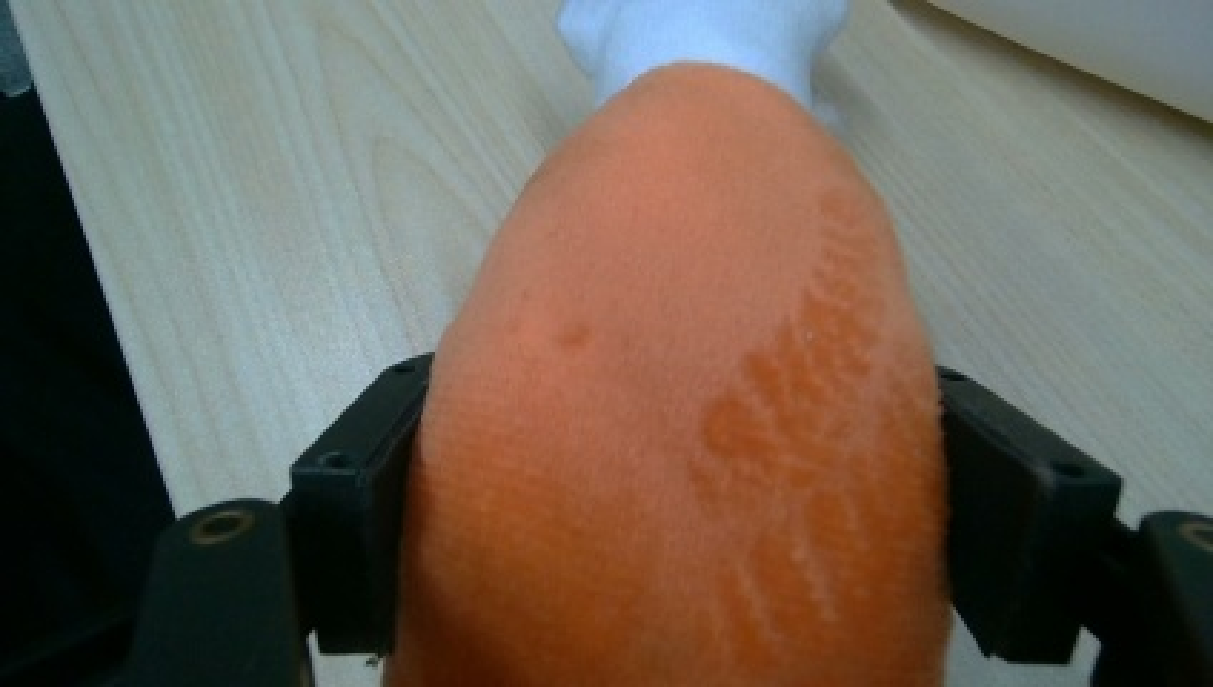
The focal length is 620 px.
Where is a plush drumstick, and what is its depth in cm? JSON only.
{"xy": [676, 516], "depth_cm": 6.0}
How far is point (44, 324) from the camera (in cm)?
21.6
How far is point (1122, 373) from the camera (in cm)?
11.4
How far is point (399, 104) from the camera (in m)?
0.145
